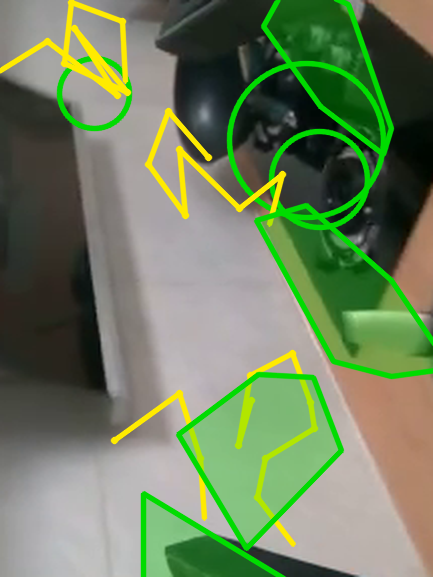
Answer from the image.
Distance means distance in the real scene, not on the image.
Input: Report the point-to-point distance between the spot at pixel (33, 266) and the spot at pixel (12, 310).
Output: Estimated: 4.4 inches.
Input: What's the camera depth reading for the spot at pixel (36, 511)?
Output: The spot at pixel (36, 511) sits about 31.2 inches away.
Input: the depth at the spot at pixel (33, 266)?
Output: Its depth is about 37.3 inches.
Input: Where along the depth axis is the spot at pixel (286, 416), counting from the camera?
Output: Approximately 40.0 inches.
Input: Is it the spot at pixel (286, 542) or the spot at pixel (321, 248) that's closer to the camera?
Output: The spot at pixel (286, 542) sits closer.
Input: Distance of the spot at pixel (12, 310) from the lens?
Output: Around 33.6 inches.
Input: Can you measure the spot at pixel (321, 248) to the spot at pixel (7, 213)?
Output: approx 20.7 inches
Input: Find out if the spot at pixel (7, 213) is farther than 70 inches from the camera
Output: No.
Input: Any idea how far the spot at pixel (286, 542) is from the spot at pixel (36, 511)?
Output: ~12.6 inches
